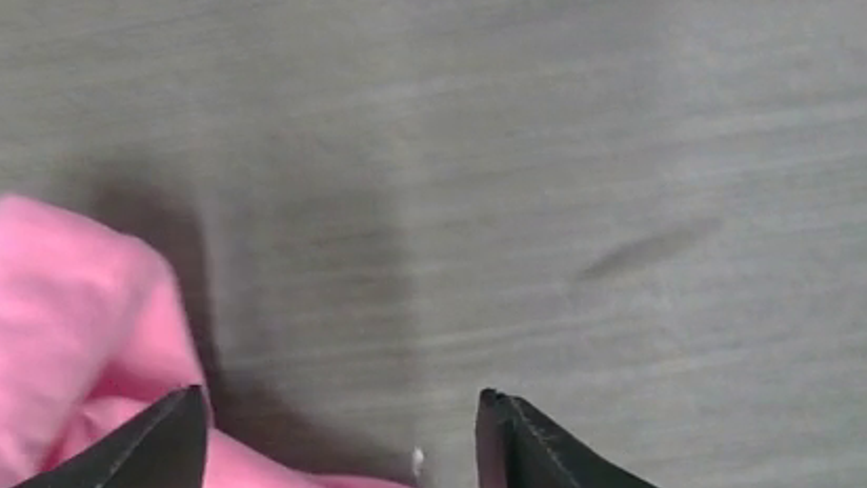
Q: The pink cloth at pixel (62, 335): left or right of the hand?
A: left
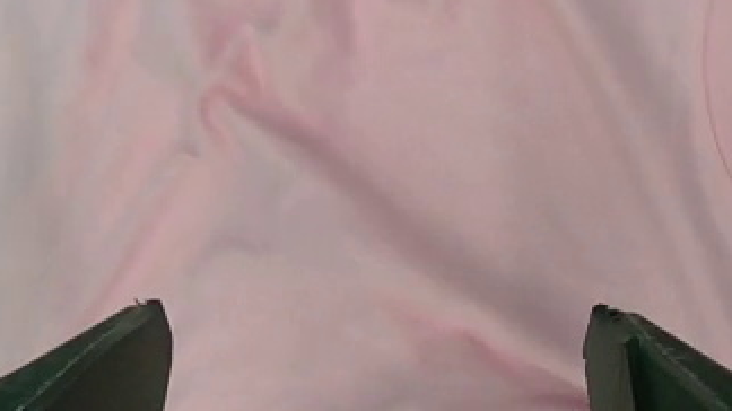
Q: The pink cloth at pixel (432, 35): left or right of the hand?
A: right
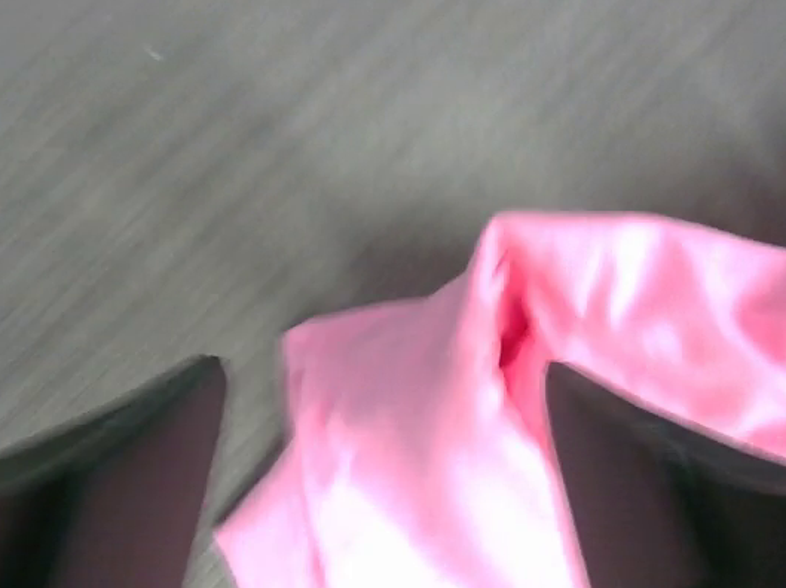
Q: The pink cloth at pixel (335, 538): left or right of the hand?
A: left
